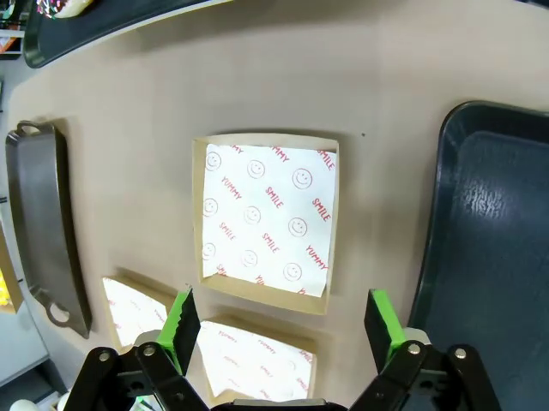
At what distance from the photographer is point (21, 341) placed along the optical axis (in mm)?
2719

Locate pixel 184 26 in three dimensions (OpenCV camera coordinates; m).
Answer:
(-0.096, -0.196, 0.280)

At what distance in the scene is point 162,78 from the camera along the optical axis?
303mm

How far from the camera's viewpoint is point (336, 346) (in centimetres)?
29.1

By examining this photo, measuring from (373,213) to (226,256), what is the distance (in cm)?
14.6

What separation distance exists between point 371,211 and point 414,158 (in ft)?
0.18

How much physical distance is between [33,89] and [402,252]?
658 mm

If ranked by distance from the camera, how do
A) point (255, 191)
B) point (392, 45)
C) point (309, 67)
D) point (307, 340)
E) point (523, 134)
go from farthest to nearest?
point (307, 340) → point (255, 191) → point (309, 67) → point (392, 45) → point (523, 134)

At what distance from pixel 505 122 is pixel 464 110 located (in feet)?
0.13

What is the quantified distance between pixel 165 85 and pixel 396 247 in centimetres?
28.4

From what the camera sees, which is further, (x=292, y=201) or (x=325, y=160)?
(x=292, y=201)

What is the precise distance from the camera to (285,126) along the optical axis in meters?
0.26

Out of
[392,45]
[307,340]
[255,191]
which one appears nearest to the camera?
[392,45]

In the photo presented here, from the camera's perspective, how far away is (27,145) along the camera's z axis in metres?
0.46

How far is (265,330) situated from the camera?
12.59 inches

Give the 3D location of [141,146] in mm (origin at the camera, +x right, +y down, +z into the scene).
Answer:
(-156, -76, 335)

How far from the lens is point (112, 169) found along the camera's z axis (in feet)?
1.19

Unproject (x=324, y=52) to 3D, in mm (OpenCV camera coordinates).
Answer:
(41, -133, 234)

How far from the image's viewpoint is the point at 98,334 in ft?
1.60

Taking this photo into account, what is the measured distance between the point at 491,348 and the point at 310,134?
0.851 feet

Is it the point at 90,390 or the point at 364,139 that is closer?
the point at 90,390

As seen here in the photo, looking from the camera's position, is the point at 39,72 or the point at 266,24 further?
the point at 39,72

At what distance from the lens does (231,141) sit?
0.27m
